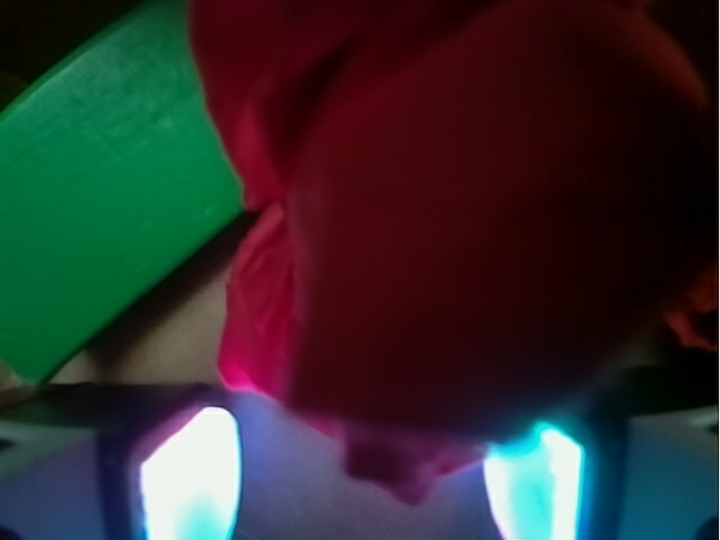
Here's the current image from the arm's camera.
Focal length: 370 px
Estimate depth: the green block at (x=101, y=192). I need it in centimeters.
6.7 centimeters
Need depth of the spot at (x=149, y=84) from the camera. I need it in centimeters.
6.7 centimeters
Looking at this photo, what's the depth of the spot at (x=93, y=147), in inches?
2.6 inches
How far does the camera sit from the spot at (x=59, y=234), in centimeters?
6.6 centimeters
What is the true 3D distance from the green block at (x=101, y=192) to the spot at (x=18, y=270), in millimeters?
21 millimeters
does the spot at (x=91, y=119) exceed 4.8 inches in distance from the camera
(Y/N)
N
